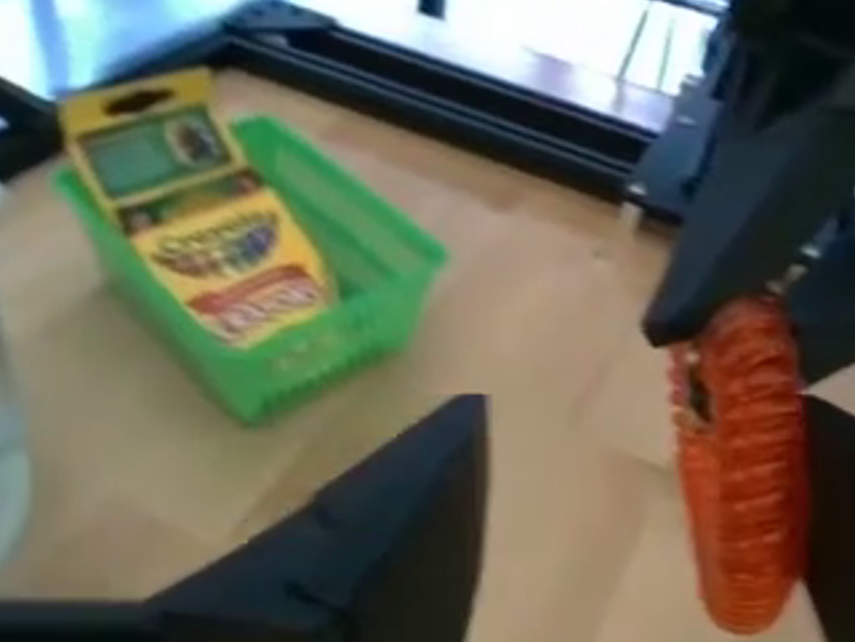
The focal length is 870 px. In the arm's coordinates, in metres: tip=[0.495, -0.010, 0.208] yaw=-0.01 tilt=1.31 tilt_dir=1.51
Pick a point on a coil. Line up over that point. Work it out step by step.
Coil: at (731, 326)
Going straight down, the gripper lands: below the picture
Error right in the picture: about 0.009 m
Error up in the picture: about 0.006 m
Picture right, in the arm's axes = (cos(yaw), sin(yaw)) = (cos(-0.01), sin(-0.01)) = (1.000, -0.010)
Picture up, in the arm's axes = (-sin(yaw), cos(yaw)) = (0.010, 1.000)
Move = error right * picture right + error up * picture up = 0.009 * (1.000, -0.010) + 0.006 * (0.010, 1.000) = (0.009, 0.006) m
Goal = tip + move = (0.495, -0.010) + (0.009, 0.006) = (0.504, -0.004) m
Distance to move = sqrt(0.009^2 + 0.006^2) = 0.011 m
Already lined up (within 0.02 m)? 0.011 < 0.02, so yes
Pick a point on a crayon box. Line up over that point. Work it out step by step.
Crayon box: at (227, 254)
Going straight down, the gripper lands: below the picture
Error right in the picture: about -0.131 m
Error up in the picture: about 0.248 m
Picture right, in the arm's axes = (cos(yaw), sin(yaw)) = (cos(-0.01), sin(-0.01)) = (1.000, -0.010)
Picture up, in the arm's axes = (-sin(yaw), cos(yaw)) = (0.010, 1.000)
Move = error right * picture right + error up * picture up = -0.131 * (1.000, -0.010) + 0.248 * (0.010, 1.000) = (-0.129, 0.249) m
Goal = tip + move = (0.495, -0.010) + (-0.129, 0.249) = (0.366, 0.239) m
Distance to move = sqrt((-0.129)^2 + 0.249^2) = 0.280 m
Already lined up (within 0.02 m)? 0.280 >= 0.02, so no
